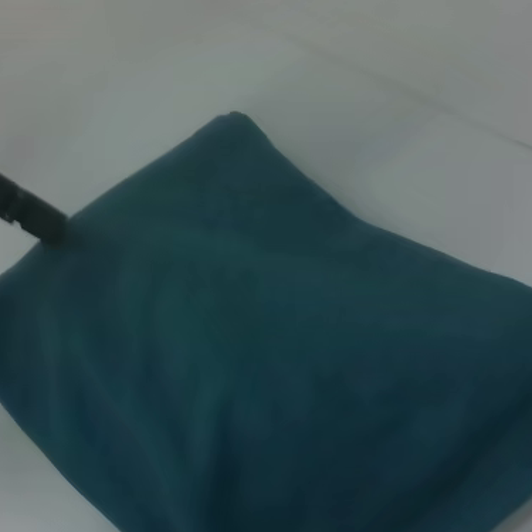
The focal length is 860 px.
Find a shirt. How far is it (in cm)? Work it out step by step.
Location: (287, 413)
Edge pixels: (120, 530), (430, 249)
Size in the image = sqrt((430 - 120)**2 + (530 - 249)**2) = 418 px
Physical size ~ 21.8 cm
Depth = focal length * physical size / size in the image = 860 * 21.8 / 418 = 44.9 cm
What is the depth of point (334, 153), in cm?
52.8
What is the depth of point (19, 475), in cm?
44.3
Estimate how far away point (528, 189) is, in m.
0.48
